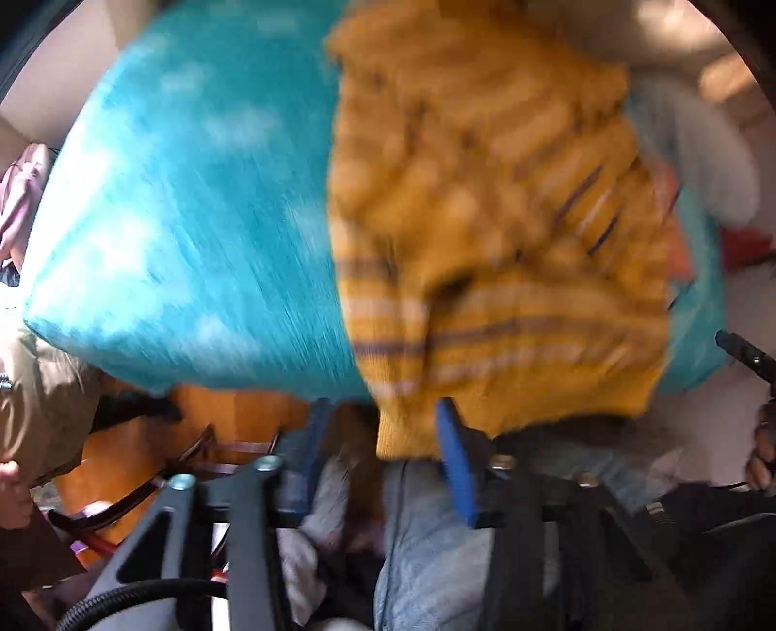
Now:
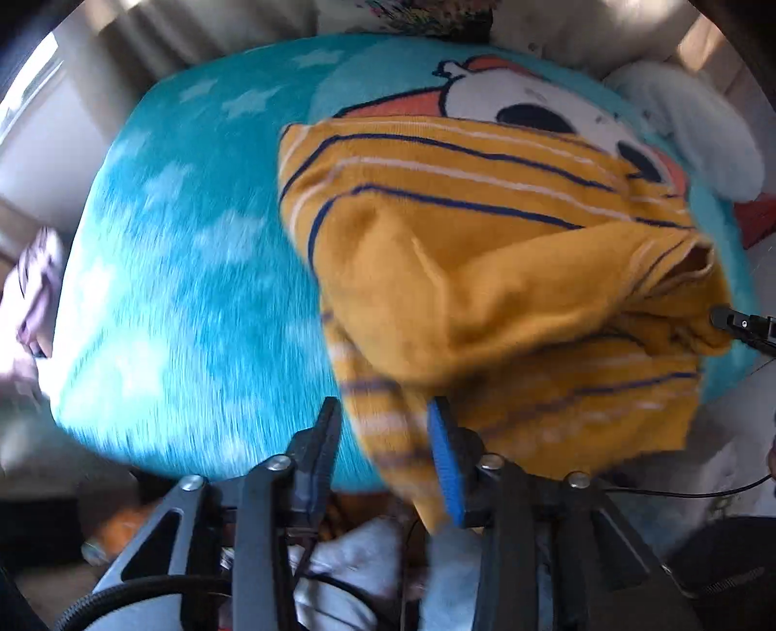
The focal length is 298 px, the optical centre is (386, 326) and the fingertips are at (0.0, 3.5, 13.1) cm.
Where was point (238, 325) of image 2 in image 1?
[236, 203]
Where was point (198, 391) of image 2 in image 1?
[181, 269]
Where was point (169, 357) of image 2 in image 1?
[157, 234]
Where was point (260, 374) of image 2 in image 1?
[251, 251]
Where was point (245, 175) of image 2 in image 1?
[267, 76]
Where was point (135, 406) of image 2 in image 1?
[110, 289]
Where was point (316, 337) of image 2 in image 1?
[316, 217]
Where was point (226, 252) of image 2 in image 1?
[235, 137]
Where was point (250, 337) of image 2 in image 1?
[246, 214]
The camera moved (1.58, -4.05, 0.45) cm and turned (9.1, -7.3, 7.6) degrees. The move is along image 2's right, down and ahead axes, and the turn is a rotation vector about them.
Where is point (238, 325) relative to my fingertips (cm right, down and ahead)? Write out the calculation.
Same point in image 1: (236, 203)
Lens distortion: too large to triangulate
Depth ≈ 18.5 cm
Right of the camera ≈ -10.0 cm
Down from the camera ≈ 0.0 cm
Offset = (right, down, depth) - fingertips = (-10.0, 0.0, 18.5) - (0.0, 3.5, 13.1) = (-10.0, -3.5, 5.4) cm
Between the fingers? no
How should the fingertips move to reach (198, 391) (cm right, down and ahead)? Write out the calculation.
Same point in image 1: (181, 269)
Lens distortion: too large to triangulate
Depth ≈ 17.6 cm
Right of the camera ≈ -13.3 cm
Down from the camera ≈ 4.6 cm
Offset = (right, down, depth) - fingertips = (-13.3, 4.6, 17.6) - (0.0, 3.5, 13.1) = (-13.3, 1.1, 4.5) cm
Between the fingers? no
